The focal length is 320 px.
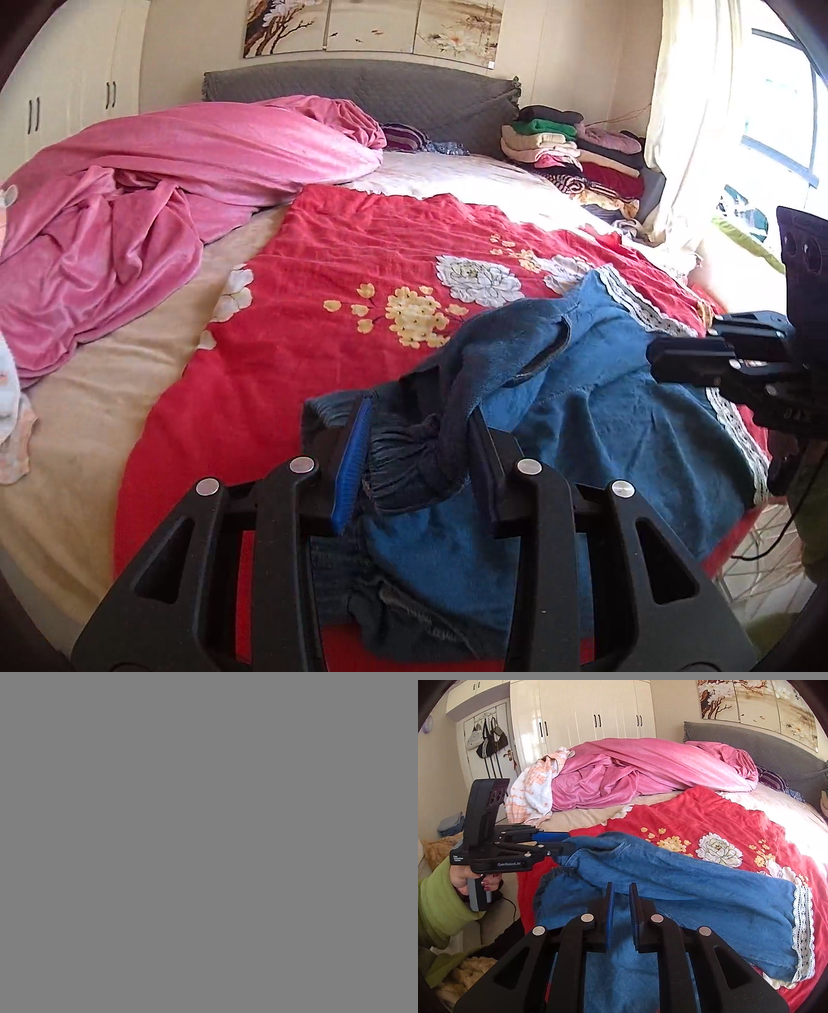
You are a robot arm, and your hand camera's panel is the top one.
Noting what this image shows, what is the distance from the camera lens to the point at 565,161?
147.9 cm

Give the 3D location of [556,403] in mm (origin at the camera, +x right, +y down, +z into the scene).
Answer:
(105, 55, 215)

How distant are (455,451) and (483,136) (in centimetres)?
220.1

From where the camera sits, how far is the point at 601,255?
554 millimetres

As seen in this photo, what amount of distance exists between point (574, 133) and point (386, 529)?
7.000 feet

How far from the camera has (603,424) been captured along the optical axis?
0.714 feet

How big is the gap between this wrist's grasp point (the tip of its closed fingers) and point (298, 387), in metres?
0.14

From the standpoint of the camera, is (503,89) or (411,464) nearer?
(411,464)

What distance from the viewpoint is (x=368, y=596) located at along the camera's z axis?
0.368 ft

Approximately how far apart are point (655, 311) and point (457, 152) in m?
1.67

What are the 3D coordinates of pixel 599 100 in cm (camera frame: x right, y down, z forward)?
(155.2, -191.7, 180.8)

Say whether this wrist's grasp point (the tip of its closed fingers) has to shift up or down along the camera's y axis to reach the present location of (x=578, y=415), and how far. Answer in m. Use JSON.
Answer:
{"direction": "down", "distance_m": 0.028}

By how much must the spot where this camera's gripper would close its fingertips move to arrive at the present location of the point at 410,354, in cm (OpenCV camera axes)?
(-0.3, -1.3, 14.8)

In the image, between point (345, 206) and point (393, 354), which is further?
point (345, 206)

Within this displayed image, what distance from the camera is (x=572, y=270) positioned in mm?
472

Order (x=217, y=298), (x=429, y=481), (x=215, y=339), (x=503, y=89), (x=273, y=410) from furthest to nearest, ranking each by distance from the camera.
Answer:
(x=503, y=89) > (x=217, y=298) > (x=215, y=339) > (x=273, y=410) > (x=429, y=481)

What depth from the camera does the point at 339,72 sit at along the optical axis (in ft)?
4.86

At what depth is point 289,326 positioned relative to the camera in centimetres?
28.1

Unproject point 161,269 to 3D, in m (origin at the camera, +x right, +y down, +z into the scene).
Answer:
(-0.319, -0.077, 0.306)

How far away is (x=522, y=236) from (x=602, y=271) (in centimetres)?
16.9

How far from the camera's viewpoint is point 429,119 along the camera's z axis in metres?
1.70

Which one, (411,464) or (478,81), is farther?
(478,81)

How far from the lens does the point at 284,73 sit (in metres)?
1.42

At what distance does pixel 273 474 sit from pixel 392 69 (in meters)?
2.24

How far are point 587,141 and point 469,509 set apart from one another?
2139 mm

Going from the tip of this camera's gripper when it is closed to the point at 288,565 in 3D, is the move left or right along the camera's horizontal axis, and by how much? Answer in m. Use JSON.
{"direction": "left", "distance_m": 0.023}

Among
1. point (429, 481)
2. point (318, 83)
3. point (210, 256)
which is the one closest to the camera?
point (429, 481)
